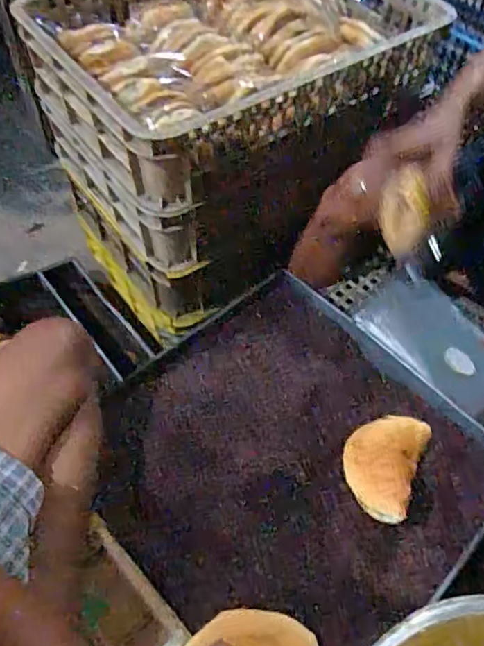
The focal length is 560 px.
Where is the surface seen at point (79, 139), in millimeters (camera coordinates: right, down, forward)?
(-253, -293, 880)

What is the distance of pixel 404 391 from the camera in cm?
79.9

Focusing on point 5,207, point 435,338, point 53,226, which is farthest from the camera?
point 5,207

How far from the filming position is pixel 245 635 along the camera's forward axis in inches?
22.60

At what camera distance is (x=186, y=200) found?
2.592 feet

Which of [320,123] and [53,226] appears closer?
[320,123]

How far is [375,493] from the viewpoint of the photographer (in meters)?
0.638

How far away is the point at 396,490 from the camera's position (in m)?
0.641

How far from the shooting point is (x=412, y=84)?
931 millimetres

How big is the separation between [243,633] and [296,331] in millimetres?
404

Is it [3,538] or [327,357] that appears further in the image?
[327,357]

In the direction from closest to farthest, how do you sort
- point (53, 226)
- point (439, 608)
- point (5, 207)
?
point (439, 608)
point (53, 226)
point (5, 207)

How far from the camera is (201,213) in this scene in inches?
32.22

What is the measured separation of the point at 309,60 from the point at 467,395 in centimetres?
58.4

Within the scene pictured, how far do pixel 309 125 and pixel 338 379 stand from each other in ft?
1.253

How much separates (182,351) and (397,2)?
0.738m

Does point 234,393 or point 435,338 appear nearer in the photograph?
point 234,393

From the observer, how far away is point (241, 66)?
0.884 meters

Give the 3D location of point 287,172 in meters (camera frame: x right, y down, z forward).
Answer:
(0.075, -0.242, 0.867)

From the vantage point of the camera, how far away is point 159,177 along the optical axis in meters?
0.742

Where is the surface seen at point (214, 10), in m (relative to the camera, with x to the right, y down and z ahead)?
(-0.048, -0.592, 1.020)

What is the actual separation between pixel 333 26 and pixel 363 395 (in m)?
0.629

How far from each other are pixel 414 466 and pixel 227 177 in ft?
1.546
